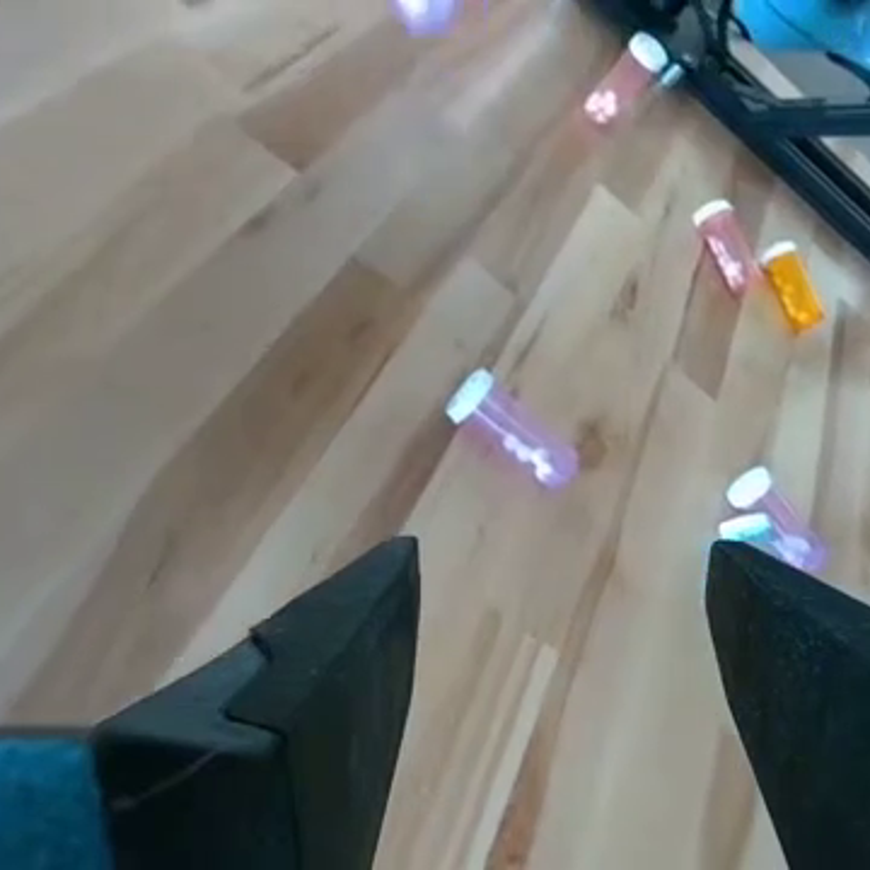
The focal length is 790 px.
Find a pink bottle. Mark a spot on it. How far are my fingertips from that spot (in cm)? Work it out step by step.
Where the fingertips would meet: pixel (580, 578), depth ≈ 11.0 cm
Pink bottle: pixel (484, 409), depth ≈ 35.9 cm
Ahead = object depth − fingertip depth = 35.9 − 11.0 = 24.9 cm
Right of the fingertips ≈ -2.1 cm
Down from the fingertips ≈ -3.4 cm
Total distance = √(ahead² + right² + down²) = √(24.9² + (-2.1)² + (-3.4)²) = 25.2 cm
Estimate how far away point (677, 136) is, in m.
0.604
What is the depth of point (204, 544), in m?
0.281
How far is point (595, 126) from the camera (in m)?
0.544
